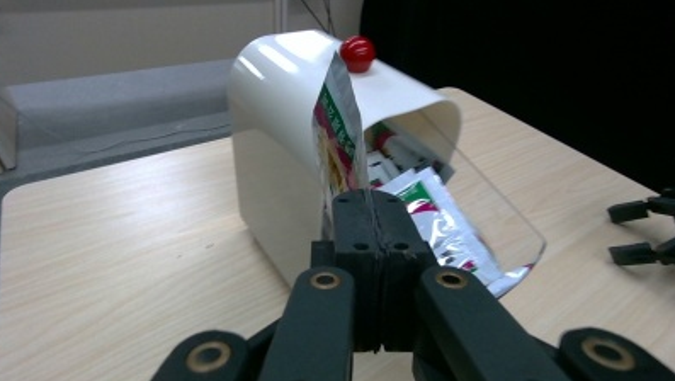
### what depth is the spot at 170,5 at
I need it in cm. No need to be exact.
137 cm

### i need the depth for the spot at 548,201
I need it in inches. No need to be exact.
21 in

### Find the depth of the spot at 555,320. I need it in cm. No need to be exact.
37 cm

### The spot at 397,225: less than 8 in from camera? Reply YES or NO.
YES

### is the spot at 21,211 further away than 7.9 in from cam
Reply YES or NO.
YES

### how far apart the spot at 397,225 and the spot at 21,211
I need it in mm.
497 mm

